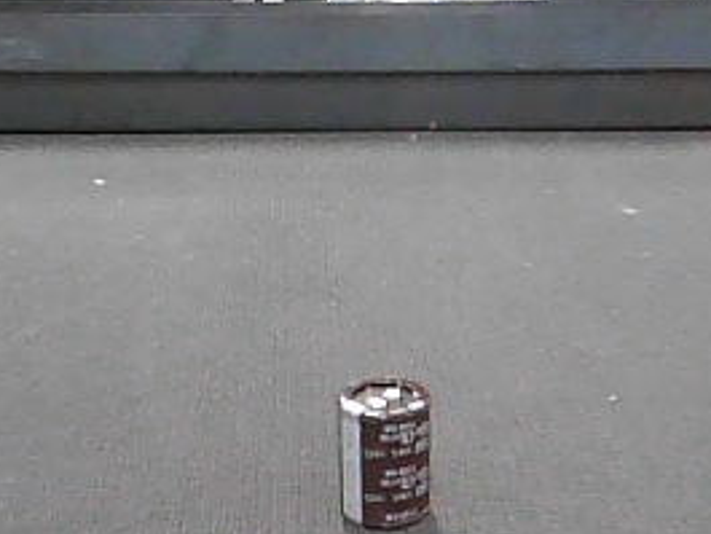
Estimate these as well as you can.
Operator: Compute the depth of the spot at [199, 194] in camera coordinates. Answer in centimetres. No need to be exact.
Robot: 77 cm
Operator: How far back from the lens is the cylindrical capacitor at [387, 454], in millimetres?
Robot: 416 mm
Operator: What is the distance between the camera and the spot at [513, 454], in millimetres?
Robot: 479 mm
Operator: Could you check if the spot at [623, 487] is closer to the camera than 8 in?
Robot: no
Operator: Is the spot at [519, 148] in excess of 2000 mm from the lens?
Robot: no
